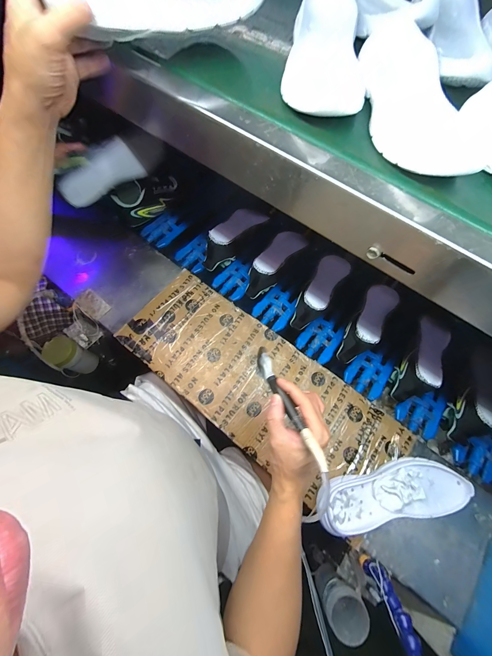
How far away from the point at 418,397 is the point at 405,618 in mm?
403

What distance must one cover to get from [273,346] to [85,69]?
21.88 inches

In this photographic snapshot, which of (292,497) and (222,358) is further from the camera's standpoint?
(222,358)

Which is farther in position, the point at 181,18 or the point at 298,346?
the point at 298,346

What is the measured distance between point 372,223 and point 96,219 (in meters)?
0.768

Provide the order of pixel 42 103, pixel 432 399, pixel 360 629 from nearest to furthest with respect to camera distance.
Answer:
pixel 42 103 → pixel 360 629 → pixel 432 399

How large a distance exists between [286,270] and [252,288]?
105 mm

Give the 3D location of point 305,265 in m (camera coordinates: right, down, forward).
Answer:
(0.167, -0.175, 0.728)

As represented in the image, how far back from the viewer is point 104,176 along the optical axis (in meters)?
0.545

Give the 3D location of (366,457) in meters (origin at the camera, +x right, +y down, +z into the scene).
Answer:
(0.248, 0.267, 0.532)

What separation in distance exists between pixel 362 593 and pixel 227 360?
53.1 centimetres

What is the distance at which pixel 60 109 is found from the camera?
1.059 feet

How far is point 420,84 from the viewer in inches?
13.67

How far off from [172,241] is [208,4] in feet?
1.656

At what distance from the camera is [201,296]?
0.658 metres

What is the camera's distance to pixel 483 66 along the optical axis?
0.326 metres

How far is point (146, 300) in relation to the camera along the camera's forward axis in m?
0.648

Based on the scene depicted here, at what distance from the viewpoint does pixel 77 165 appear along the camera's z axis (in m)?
0.524

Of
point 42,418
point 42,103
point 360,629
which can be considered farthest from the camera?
point 360,629

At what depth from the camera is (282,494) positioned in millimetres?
329

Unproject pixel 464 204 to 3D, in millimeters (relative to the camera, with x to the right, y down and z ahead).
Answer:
(249, -140, 294)

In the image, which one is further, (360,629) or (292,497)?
(360,629)

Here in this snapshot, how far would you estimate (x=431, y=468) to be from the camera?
51.3cm
